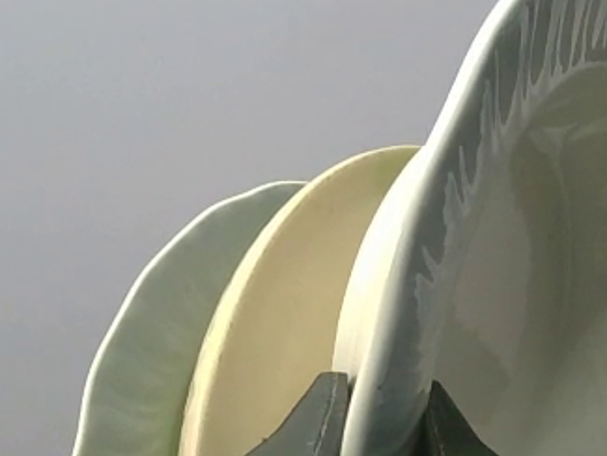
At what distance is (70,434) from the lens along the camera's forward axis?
0.393 m

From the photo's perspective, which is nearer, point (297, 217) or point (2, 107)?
point (297, 217)

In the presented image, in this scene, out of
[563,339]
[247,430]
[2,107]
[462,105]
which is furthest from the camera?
[2,107]

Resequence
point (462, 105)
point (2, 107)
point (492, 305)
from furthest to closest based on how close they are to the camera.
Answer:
point (2, 107), point (492, 305), point (462, 105)

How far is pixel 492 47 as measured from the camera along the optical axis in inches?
4.74

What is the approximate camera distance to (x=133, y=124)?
1.328 feet

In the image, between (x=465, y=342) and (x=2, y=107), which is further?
(x=2, y=107)

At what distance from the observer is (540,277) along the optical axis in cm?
20.4

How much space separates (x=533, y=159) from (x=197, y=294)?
4.12 inches

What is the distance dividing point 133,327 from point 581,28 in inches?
5.28

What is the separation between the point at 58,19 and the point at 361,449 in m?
0.350

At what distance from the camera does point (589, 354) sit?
0.219m

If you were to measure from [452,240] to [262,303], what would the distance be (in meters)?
0.069

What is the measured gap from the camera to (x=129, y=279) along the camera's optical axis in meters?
0.398

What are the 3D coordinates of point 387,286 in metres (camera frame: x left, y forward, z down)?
(-0.013, 0.110, 0.009)

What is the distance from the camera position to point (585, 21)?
5.93 inches

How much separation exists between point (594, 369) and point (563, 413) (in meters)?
0.018

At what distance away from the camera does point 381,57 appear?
1.416ft

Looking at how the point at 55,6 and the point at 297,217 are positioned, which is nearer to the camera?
the point at 297,217

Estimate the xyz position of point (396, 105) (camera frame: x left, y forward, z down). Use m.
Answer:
(-0.055, 0.432, -0.070)

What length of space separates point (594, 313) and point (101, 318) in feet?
0.870

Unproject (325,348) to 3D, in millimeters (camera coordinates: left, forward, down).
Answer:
(-6, 187, 31)

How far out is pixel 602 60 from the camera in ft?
0.543
